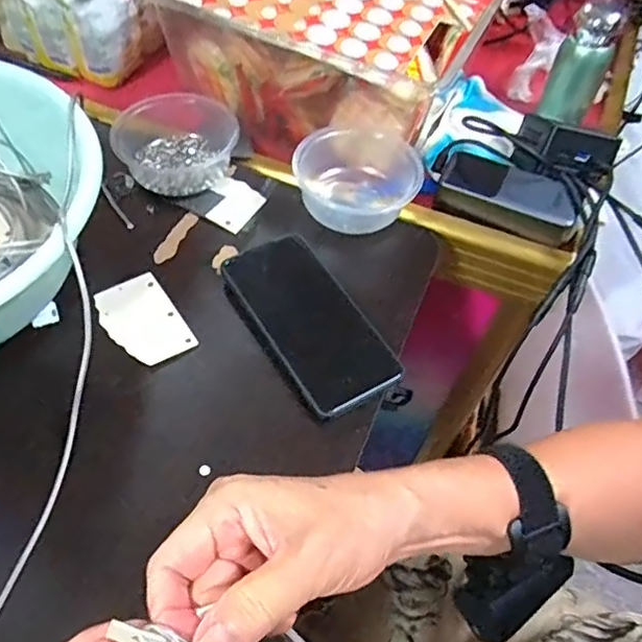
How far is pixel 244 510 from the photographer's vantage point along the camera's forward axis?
249mm

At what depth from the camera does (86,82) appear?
2.337 feet

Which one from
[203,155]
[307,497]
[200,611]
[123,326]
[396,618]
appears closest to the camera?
[200,611]

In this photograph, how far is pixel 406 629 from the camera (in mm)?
512

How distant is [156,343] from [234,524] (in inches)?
9.69

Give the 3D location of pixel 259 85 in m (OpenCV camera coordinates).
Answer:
(-0.061, -0.229, 0.610)

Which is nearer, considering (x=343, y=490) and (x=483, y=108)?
(x=343, y=490)

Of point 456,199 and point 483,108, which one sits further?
point 483,108

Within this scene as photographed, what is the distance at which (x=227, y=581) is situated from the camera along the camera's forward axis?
0.821ft

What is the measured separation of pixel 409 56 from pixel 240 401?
1.144 feet

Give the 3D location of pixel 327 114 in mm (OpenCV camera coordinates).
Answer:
(5, -207, 633)

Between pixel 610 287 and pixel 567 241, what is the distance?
0.72 m

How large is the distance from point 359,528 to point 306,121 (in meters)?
0.50

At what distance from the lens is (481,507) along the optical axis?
0.30 m

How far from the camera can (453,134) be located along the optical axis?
70.2cm

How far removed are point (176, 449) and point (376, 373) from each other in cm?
16.1

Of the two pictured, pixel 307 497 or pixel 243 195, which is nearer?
pixel 307 497

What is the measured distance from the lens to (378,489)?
27.4cm

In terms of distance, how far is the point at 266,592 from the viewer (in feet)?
0.74

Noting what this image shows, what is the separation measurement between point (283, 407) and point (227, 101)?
35.1 cm

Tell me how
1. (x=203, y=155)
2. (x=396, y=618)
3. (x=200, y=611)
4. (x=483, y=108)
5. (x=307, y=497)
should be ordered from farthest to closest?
1. (x=483, y=108)
2. (x=203, y=155)
3. (x=396, y=618)
4. (x=307, y=497)
5. (x=200, y=611)

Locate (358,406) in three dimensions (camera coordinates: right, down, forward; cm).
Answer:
(2.7, 6.3, 44.1)

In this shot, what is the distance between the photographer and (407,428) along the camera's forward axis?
0.91m
